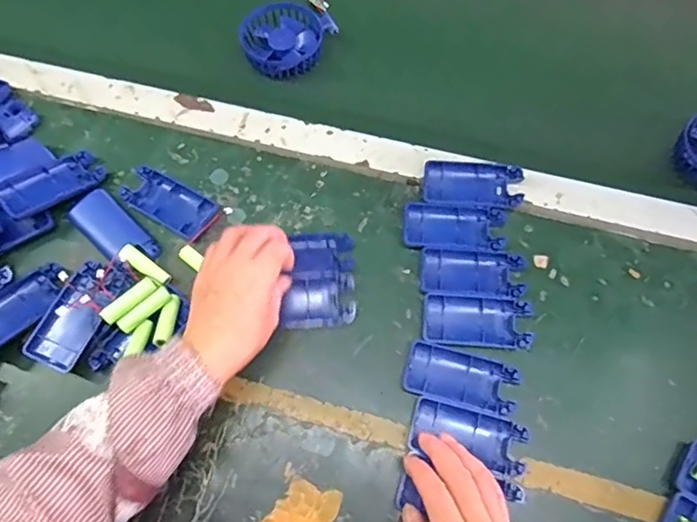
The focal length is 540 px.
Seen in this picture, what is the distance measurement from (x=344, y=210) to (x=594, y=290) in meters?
0.245

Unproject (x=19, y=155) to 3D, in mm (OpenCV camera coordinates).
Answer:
(-329, -106, 535)

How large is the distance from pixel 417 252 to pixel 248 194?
17.7cm

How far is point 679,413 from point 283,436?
0.333 m

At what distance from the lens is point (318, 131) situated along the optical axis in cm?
55.8

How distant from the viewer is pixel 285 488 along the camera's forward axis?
0.435m

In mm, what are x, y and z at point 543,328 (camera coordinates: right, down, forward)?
(174, 61, 479)

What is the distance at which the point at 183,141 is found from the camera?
55.9 cm

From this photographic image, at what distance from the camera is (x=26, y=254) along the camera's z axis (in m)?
0.514

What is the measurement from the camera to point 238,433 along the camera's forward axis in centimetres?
45.3

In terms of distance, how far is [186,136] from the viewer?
1.837 feet

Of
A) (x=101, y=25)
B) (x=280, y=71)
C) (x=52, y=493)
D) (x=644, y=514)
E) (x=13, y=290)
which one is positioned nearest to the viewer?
(x=52, y=493)

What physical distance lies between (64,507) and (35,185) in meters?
0.317

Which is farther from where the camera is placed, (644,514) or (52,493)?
(644,514)

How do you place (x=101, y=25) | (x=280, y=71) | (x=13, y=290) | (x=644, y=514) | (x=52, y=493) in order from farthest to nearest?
(x=101, y=25) → (x=280, y=71) → (x=13, y=290) → (x=644, y=514) → (x=52, y=493)

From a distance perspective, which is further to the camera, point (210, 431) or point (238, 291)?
point (210, 431)

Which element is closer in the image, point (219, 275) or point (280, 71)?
point (219, 275)

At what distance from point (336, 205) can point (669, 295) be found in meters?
0.319

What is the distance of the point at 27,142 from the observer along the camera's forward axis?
0.547 metres

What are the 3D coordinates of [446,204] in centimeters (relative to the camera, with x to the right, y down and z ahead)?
(9.5, -5.5, 51.7)

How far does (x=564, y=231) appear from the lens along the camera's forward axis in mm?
518

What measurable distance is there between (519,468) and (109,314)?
14.29 inches

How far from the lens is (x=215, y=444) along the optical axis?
0.449 m
